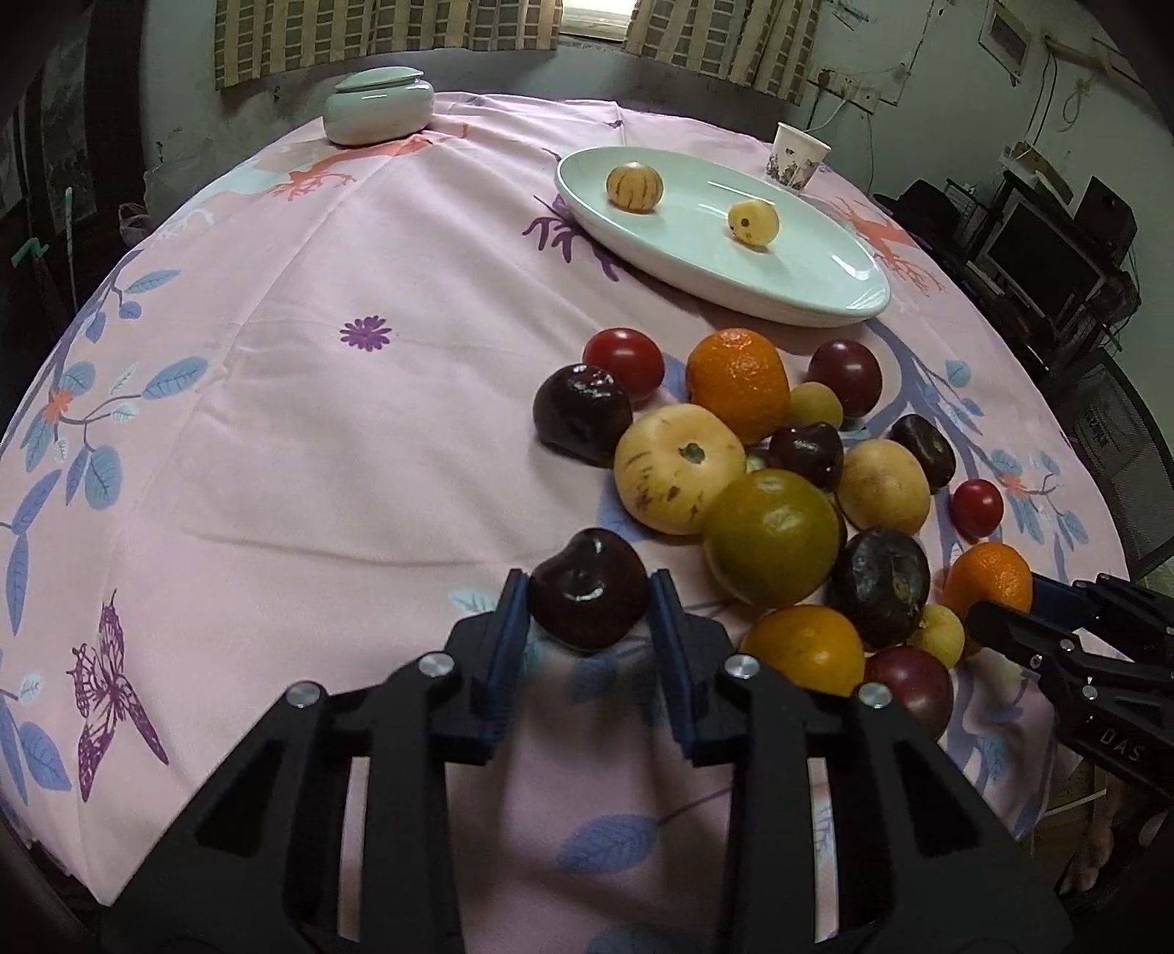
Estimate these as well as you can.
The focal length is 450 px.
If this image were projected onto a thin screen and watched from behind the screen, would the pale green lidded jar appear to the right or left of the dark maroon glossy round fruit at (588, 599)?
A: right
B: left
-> A
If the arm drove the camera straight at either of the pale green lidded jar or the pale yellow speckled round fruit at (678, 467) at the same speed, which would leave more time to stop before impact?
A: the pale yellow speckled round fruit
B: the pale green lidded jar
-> B
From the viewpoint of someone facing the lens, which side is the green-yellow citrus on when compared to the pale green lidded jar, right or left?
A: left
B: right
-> A
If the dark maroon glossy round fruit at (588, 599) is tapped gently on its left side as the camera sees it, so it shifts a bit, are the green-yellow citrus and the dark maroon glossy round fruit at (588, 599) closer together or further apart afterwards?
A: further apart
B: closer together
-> B
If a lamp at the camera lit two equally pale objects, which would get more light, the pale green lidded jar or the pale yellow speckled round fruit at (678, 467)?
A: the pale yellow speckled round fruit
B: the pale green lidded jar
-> A
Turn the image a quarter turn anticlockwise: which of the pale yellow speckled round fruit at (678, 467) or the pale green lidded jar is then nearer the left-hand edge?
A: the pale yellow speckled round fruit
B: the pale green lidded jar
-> B
